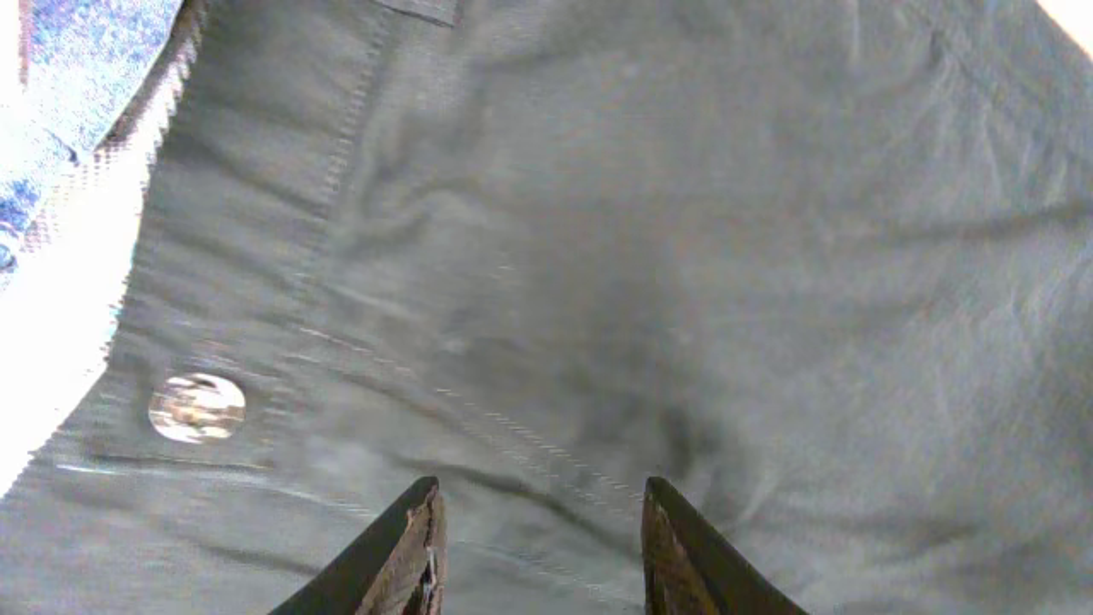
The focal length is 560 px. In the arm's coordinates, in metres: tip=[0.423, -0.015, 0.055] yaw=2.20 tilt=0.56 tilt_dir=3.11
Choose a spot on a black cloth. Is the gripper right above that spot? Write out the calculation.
Black cloth: pixel (574, 246)
Going straight down, the gripper lands at: (459, 420)
Gap right in the picture ~ 0.035 m
Gap up in the picture ~ 0.051 m
Picture right, in the arm's axes = (cos(yaw), sin(yaw)) = (cos(2.20), sin(2.20)) = (-0.589, 0.808)
Picture up, in the arm's axes = (-sin(yaw), cos(yaw)) = (-0.808, -0.589)
Move = gap right * picture right + gap up * picture up = 0.035 * (-0.589, 0.808) + 0.051 * (-0.808, -0.589) = (-0.062, -0.002) m
Goal = tip + move = (0.423, -0.015) + (-0.062, -0.002) = (0.361, -0.017) m
Length of the move = sqrt((-0.062)**2 + (-0.002)**2) = 0.062 m
Lined up (within 0.02 m)? 0.062 >= 0.02, so no
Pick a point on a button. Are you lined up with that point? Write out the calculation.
Button: pixel (198, 404)
Going straight down, the gripper lands at: (459, 420)
Gap right in the picture ~ -0.064 m
Gap up in the picture ~ 0.008 m
Picture right, in the arm's axes = (cos(yaw), sin(yaw)) = (cos(2.20), sin(2.20)) = (-0.589, 0.808)
Picture up, in the arm's axes = (-sin(yaw), cos(yaw)) = (-0.808, -0.589)
Move = gap right * picture right + gap up * picture up = -0.064 * (-0.589, 0.808) + 0.008 * (-0.808, -0.589) = (0.031, -0.056) m
Goal = tip + move = (0.423, -0.015) + (0.031, -0.056) = (0.454, -0.071) m
Length of the move = sqrt(0.031**2 + (-0.056)**2) = 0.064 m
Lined up (within 0.02 m)? 0.064 >= 0.02, so no
